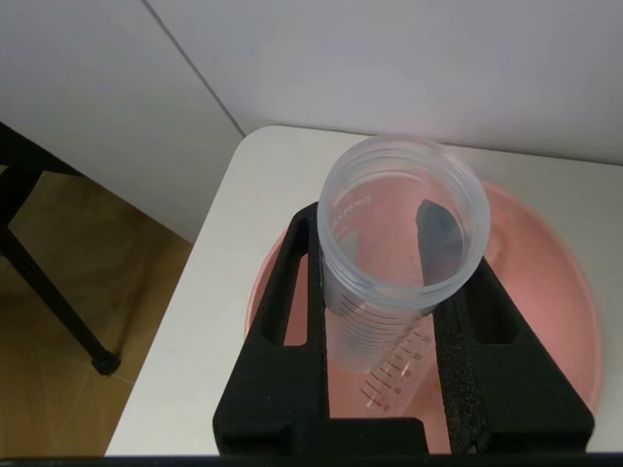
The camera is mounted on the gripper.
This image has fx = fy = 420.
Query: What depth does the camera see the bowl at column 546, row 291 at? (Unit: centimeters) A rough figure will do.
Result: About 19 centimeters from the camera.
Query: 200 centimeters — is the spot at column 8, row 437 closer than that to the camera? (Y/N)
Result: Y.
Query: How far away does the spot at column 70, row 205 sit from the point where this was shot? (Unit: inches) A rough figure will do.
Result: Its depth is about 60 inches.
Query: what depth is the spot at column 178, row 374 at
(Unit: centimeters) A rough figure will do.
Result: Maybe 29 centimeters.
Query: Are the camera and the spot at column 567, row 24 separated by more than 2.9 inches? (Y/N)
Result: Y.
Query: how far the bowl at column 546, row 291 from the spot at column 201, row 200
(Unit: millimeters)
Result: Roughly 520 millimeters.
